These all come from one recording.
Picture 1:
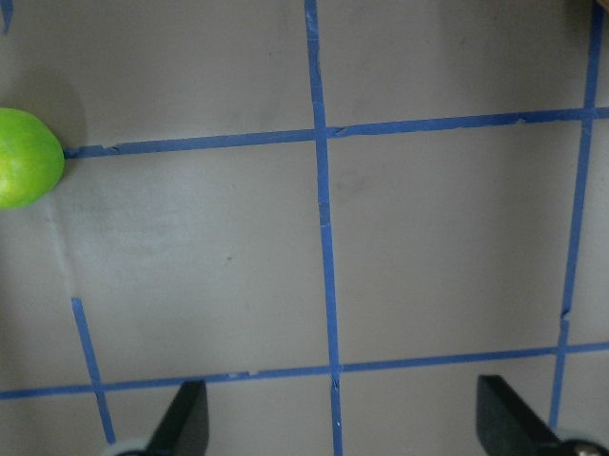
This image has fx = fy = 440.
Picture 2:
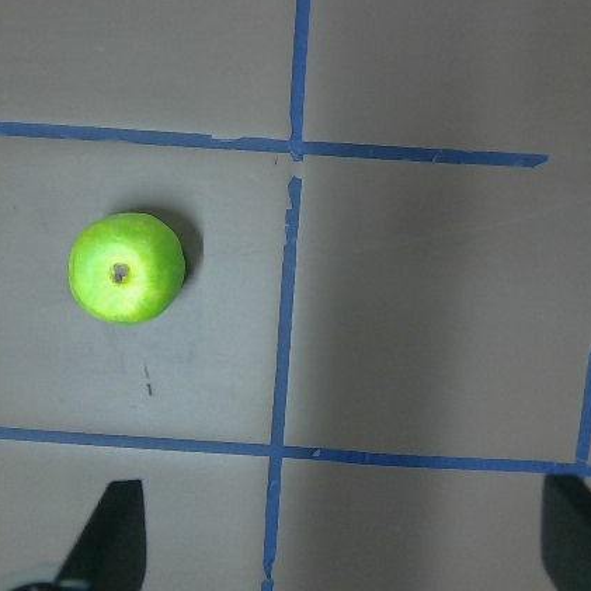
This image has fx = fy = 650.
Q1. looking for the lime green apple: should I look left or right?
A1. left

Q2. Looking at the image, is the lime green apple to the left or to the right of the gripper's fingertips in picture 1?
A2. left

